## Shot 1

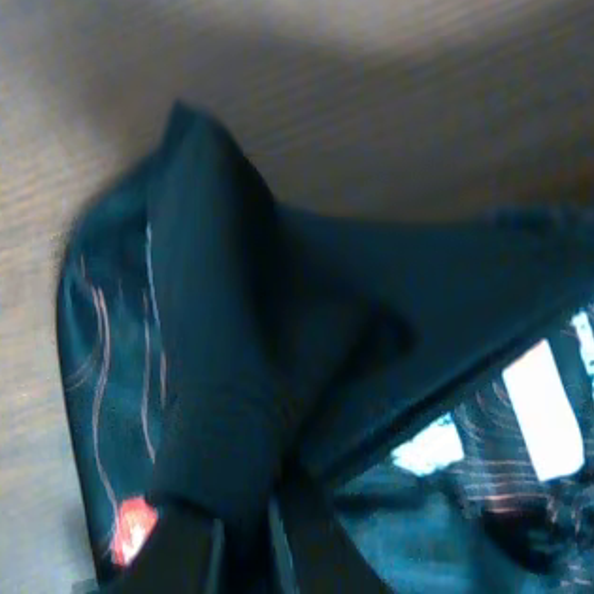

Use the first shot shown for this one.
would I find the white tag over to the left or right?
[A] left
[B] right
[B] right

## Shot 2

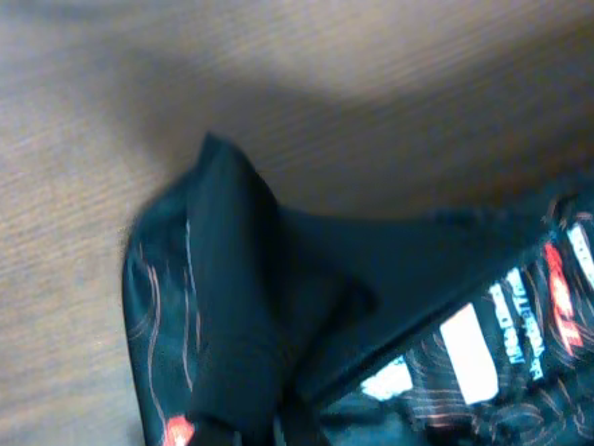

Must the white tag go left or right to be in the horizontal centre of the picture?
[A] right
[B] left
[B] left

